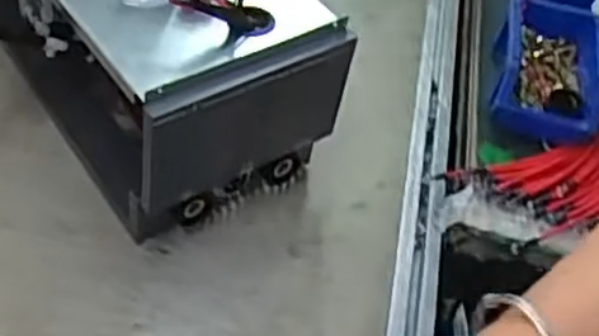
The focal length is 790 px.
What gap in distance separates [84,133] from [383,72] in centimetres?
39.5

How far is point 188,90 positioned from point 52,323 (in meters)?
0.235

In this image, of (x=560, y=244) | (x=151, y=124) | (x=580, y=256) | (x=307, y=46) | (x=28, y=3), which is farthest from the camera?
(x=28, y=3)

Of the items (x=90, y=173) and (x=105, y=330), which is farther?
(x=90, y=173)

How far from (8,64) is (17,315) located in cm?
32.6

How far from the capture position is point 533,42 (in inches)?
36.40

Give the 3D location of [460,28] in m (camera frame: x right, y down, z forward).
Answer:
(0.202, -0.178, 1.038)

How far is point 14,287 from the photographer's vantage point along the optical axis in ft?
2.194

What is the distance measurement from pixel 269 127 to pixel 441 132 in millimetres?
263

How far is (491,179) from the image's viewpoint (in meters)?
0.796

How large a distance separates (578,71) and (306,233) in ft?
1.190

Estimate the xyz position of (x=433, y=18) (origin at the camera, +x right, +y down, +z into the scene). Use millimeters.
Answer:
(174, -198, 1068)

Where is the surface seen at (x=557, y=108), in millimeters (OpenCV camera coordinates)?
(256, -61, 841)

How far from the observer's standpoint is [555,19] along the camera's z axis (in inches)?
36.20

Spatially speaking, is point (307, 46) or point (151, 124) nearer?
point (151, 124)

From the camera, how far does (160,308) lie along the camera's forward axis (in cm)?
68.9

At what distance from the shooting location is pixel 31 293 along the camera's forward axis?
0.669 m

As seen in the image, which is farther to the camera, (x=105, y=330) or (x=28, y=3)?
(x=28, y=3)

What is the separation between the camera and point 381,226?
2.593 ft

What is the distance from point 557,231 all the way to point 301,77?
0.286 metres

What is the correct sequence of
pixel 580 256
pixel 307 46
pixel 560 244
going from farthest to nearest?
pixel 560 244 → pixel 307 46 → pixel 580 256

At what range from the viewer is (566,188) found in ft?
2.627

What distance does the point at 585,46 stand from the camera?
0.916 metres
